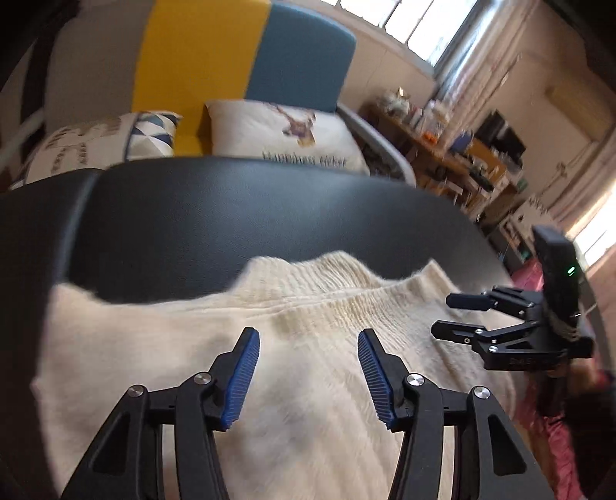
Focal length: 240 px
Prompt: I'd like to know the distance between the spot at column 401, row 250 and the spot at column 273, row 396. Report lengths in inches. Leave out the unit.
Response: 10.7

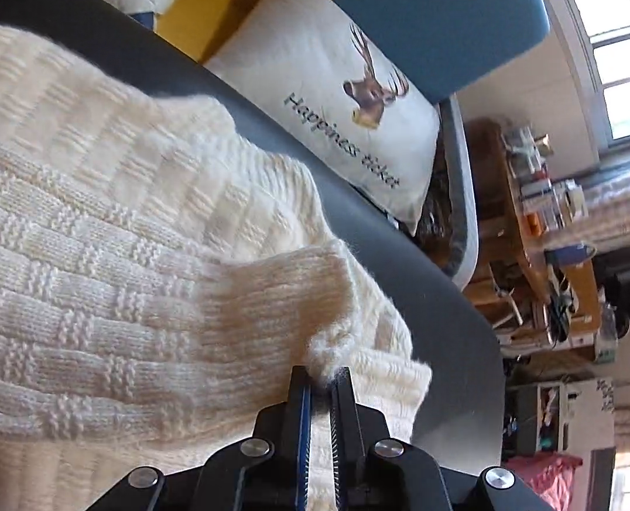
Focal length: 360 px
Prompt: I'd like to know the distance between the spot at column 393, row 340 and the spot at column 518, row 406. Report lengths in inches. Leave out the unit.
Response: 97.4

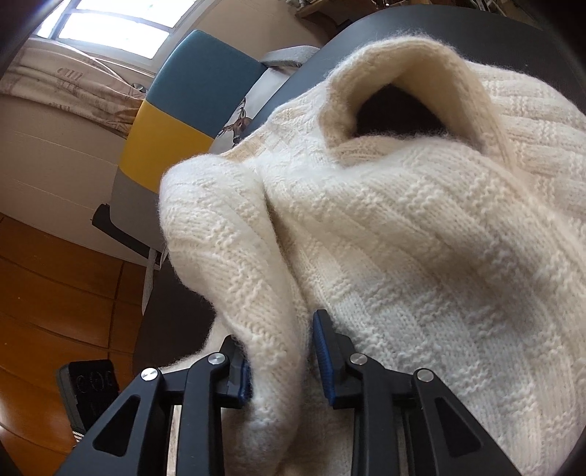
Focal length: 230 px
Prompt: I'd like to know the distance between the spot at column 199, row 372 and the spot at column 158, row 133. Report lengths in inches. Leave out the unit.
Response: 41.2

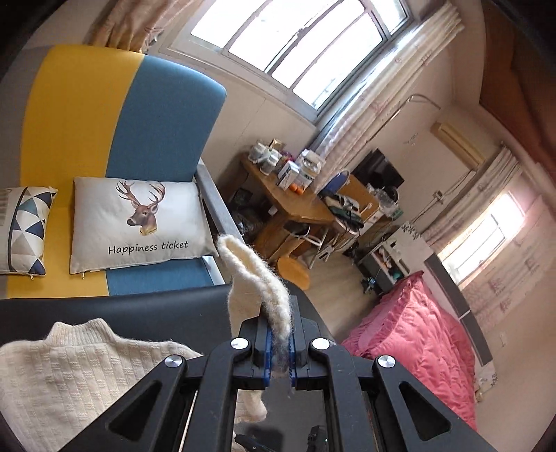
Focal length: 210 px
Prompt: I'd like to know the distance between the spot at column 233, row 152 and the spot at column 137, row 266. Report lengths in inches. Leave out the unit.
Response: 35.0

